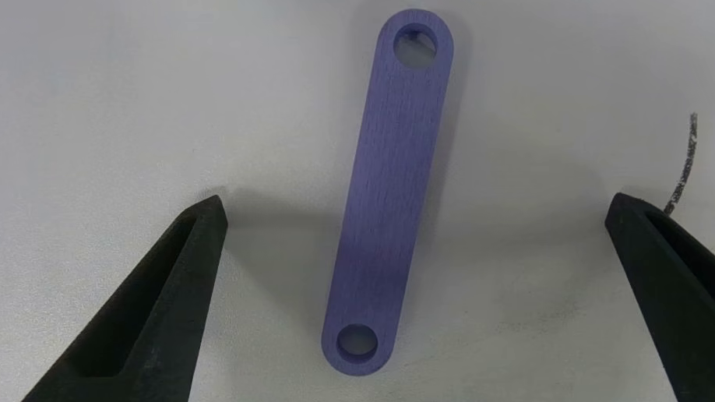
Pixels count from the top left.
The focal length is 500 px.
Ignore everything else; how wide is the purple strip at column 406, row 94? 0.7 inches
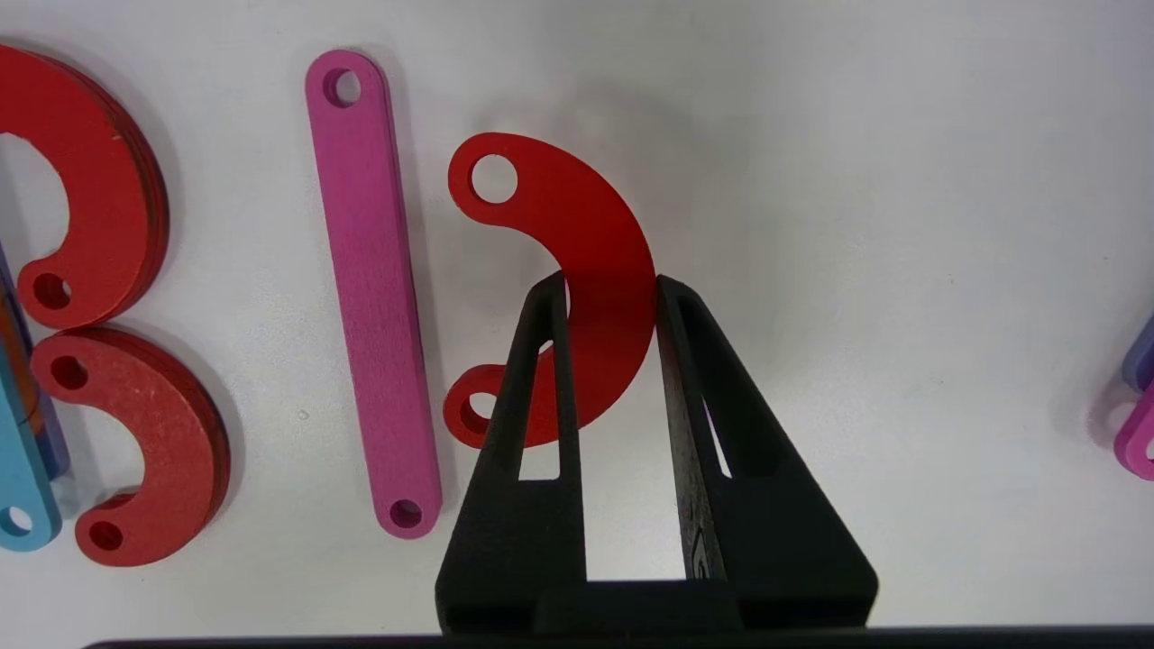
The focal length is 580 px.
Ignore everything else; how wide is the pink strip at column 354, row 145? 0.8 inches
